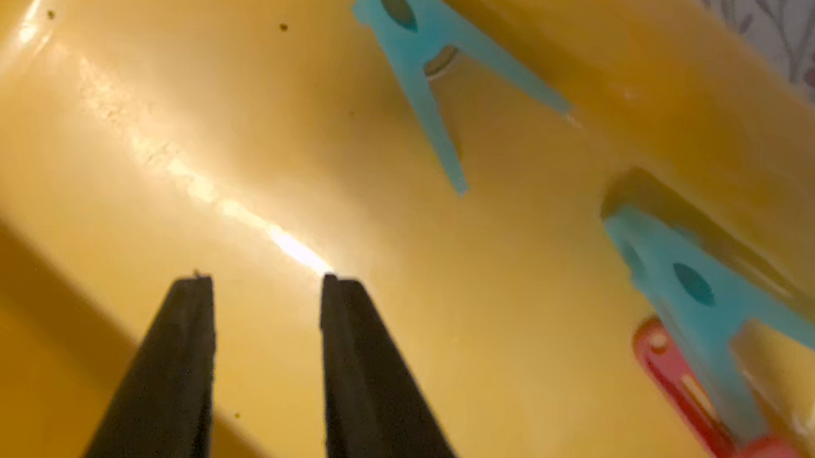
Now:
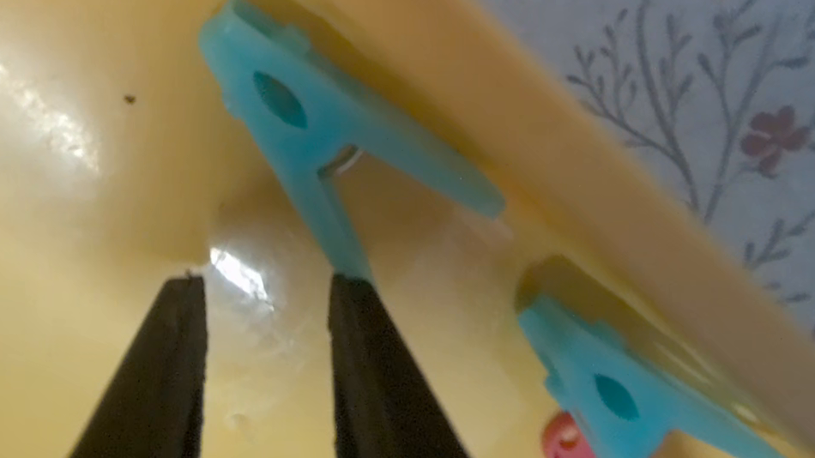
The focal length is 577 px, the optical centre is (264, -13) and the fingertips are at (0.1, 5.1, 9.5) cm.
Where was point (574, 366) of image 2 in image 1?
[657, 259]
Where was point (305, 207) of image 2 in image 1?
[419, 103]
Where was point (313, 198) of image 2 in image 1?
[425, 95]
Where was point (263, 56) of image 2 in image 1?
out of view
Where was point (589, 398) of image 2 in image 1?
[672, 285]
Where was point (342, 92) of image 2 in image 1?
[446, 5]
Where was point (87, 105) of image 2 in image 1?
[251, 34]
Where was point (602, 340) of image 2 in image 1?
[683, 239]
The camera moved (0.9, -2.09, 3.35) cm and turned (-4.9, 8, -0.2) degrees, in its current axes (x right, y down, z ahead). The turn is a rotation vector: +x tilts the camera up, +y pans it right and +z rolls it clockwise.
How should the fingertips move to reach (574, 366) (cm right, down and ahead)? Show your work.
In image 1: (657, 259)
Lens distortion: small
Without the rotation = (657, 259) rotated by (4.9, -8, 0.2) degrees = (537, 184)
Disparity in y = 184 - 366 = -182 px
Pixels from centre = 184 - (-13) = 197 px
Depth = (focal length * move down - pixels from centre * move ahead) / disparity = (577 * (-2.09) - 197 * 3.35) / (-182) = (-1205.93 - 659.95) / (-182) = -1865.88 / (-182) = 10.3 cm
Right of the camera: about 5.5 cm
Down from the camera: about 6.3 cm
Offset = (right, down, depth) - fingertips = (5.5, 6.3, 10.3) - (0.1, 5.1, 9.5) = (5.4, 1.2, 0.8) cm
Would closing now pinch that exact spot? no
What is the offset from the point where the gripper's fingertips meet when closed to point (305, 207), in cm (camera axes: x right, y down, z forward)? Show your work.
In image 1: (419, 103)
Lens distortion: small
Without the rotation = (419, 103) rotated by (4.9, -8, 0.2) degrees = (333, 50)
Disparity in y = 50 - 207 = -157 px
Pixels from centre = 50 - (-13) = 63 px
Depth = (focal length * move down - pixels from centre * move ahead) / disparity = (577 * (-2.09) - 63 * 3.35) / (-157) = (-1205.93 - 211.05) / (-157) = -1416.98 / (-157) = 9.0 cm
Right of the camera: about 0.6 cm
Down from the camera: about 3.2 cm
Offset = (right, down, depth) - fingertips = (0.6, 3.2, 9.0) - (0.1, 5.1, 9.5) = (0.5, -1.9, -0.5) cm
Would closing now pinch that exact spot? no
